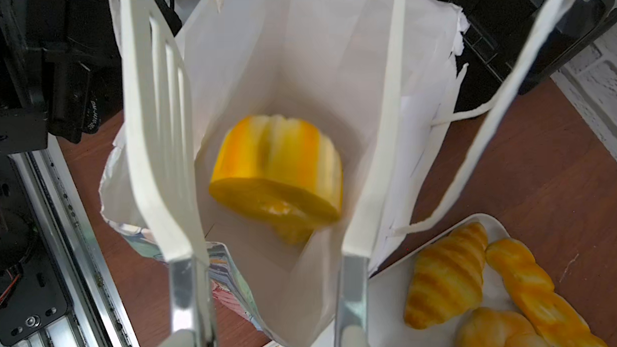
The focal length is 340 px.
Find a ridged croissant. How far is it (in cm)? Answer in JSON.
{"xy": [444, 291], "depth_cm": 37.5}
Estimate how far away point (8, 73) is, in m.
0.20
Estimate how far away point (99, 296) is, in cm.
37.7
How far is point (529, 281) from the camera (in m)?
0.39
